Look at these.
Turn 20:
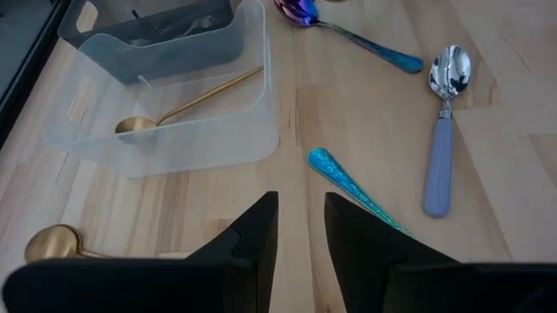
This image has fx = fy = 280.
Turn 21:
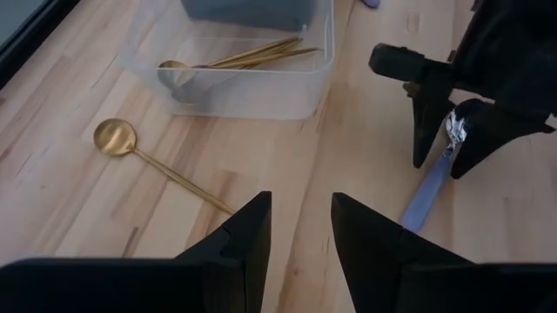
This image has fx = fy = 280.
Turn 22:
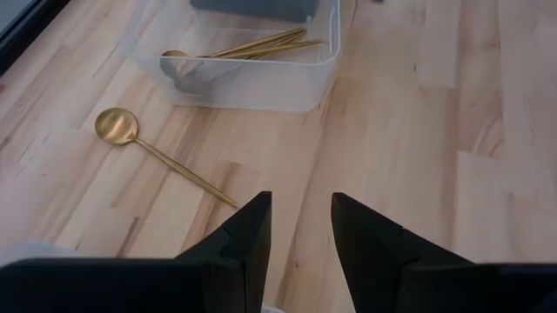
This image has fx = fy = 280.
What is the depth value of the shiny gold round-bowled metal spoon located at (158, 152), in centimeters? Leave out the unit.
28.6
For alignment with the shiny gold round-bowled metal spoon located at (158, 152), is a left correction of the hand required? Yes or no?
Yes.
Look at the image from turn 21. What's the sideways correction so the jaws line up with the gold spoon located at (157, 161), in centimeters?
left 13.7
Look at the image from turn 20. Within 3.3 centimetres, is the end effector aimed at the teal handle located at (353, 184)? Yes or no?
No.
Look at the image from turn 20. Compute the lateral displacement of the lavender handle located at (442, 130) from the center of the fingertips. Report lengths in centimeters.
right 12.9
